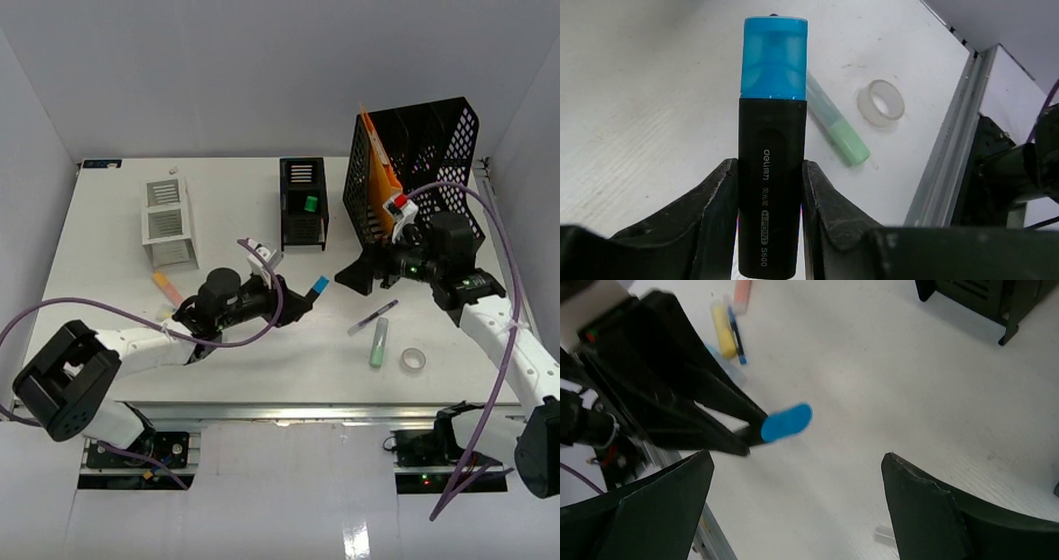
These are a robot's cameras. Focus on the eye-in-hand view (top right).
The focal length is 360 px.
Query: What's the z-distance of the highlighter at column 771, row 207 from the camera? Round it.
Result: The depth is 14 cm.
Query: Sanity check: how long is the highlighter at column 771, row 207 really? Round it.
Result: Estimated 10 cm.
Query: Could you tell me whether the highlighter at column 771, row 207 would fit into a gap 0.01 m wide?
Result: no
